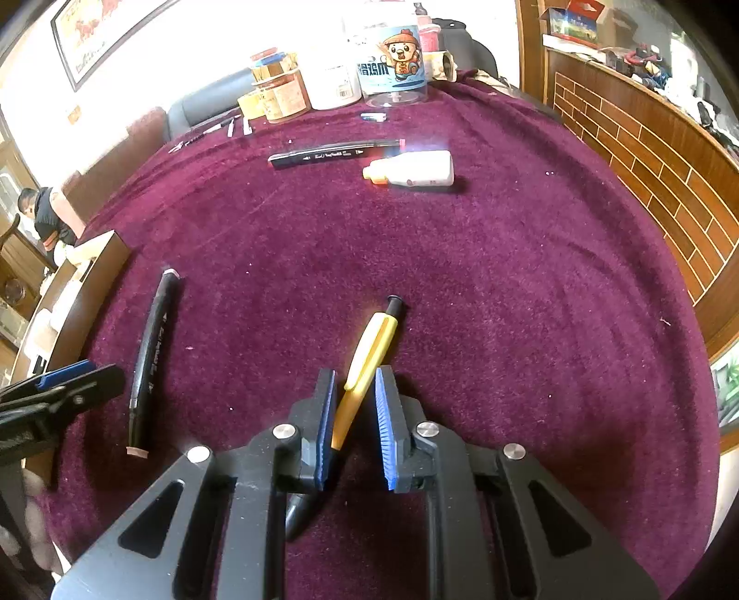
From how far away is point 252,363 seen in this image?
0.147 m

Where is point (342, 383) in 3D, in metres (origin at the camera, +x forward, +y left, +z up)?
(0.131, 0.006, -0.038)

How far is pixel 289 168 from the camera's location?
0.270 metres

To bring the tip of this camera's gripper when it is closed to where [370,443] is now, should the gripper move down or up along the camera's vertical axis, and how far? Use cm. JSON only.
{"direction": "down", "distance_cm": 2.5}

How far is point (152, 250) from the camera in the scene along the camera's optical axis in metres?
0.248

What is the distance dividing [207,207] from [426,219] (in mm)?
228

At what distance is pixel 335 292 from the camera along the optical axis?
16.3 centimetres

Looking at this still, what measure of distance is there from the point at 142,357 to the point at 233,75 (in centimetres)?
164.7

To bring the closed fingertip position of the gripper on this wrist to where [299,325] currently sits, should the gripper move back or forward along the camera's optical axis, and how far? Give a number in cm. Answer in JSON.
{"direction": "forward", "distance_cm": 2.6}

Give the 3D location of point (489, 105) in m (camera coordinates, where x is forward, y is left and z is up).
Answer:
(0.253, -0.162, 0.237)

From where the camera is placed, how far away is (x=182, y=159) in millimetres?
423

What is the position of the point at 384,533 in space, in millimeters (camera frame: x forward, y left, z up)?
(88, -12, -95)

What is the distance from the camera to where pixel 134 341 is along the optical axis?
17.7cm

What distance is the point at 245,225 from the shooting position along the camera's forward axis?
22.4 centimetres

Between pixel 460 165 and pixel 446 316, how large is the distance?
0.154m

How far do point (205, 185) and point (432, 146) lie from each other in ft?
0.900

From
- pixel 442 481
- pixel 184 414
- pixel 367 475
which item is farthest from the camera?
pixel 184 414

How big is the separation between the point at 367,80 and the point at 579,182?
12.00 inches

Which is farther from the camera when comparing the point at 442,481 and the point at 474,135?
the point at 474,135

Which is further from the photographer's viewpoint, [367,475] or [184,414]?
[184,414]

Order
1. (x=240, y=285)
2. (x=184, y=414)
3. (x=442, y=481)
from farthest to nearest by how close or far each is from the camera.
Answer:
1. (x=240, y=285)
2. (x=184, y=414)
3. (x=442, y=481)

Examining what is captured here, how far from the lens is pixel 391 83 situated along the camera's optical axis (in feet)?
0.976

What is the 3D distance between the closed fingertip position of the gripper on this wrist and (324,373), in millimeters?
23

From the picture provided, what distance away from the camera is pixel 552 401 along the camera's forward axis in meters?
0.102

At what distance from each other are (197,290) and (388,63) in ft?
1.163

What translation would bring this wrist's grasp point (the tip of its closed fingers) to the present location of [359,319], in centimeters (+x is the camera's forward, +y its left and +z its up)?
(2.0, -0.1, 2.7)

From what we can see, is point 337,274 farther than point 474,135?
No
